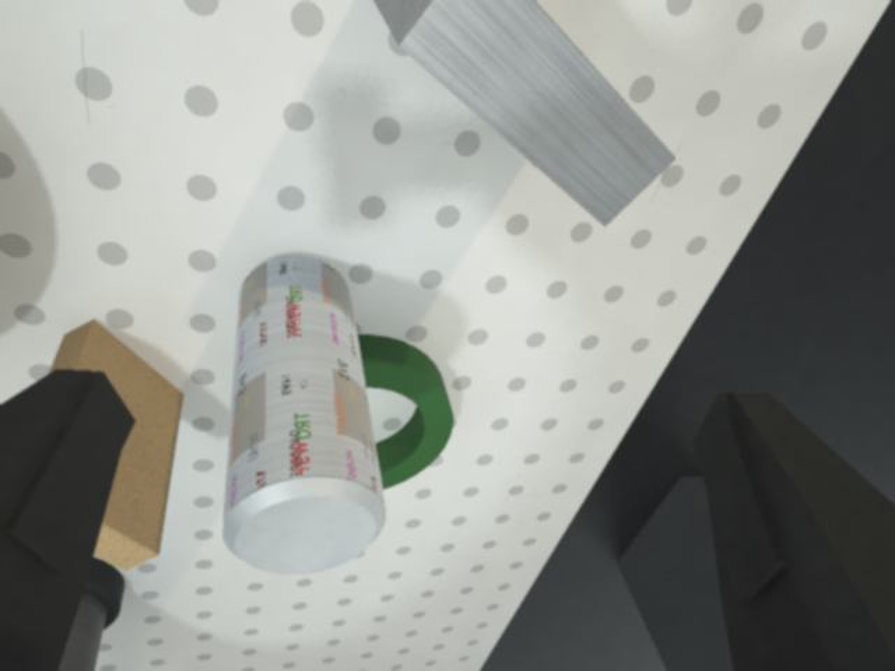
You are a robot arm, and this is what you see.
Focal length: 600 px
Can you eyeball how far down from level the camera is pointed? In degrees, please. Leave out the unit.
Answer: 48
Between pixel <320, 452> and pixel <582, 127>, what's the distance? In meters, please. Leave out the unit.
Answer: 0.129
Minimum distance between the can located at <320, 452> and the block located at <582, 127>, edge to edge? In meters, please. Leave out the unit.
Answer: 0.103
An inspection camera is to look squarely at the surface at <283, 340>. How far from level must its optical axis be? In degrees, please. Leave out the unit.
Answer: 0
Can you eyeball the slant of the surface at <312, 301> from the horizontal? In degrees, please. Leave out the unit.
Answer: 90
